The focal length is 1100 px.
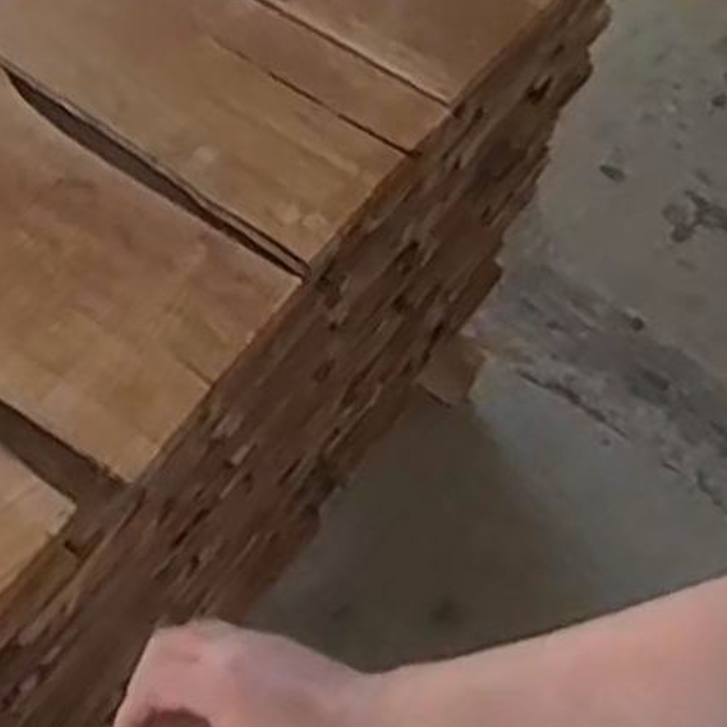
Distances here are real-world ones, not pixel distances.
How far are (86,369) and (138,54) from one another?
1.021 ft

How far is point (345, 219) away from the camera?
854 mm

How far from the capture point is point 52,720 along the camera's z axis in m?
0.98

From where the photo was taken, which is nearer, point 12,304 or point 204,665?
point 204,665

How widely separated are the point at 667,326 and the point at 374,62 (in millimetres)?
1173

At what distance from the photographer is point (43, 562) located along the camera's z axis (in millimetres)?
705

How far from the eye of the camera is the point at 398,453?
5.598 feet

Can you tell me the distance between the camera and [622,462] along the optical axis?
5.995 feet

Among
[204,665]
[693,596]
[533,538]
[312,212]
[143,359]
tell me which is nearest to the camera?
[693,596]

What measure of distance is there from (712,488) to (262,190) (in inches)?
47.15

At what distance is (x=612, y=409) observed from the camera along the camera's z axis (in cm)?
187.7

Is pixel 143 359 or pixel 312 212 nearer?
pixel 143 359

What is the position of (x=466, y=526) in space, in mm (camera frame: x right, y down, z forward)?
(149, 230, 1674)

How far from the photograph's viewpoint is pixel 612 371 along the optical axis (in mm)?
1917

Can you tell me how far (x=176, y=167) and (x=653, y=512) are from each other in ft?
3.82

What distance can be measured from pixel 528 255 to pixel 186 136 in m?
1.13

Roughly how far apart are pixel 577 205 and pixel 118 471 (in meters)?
1.45

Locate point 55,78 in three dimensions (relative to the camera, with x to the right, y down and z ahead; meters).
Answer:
(-0.262, -0.243, 0.905)

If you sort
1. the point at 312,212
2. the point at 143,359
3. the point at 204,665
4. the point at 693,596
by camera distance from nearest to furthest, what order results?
the point at 693,596, the point at 204,665, the point at 143,359, the point at 312,212

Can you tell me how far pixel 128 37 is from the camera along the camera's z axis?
92.3 cm

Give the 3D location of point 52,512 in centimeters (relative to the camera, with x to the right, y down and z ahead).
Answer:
(-19.6, 9.1, 70.8)

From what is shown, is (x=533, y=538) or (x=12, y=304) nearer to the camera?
(x=12, y=304)

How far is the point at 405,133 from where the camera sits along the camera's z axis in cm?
91.1
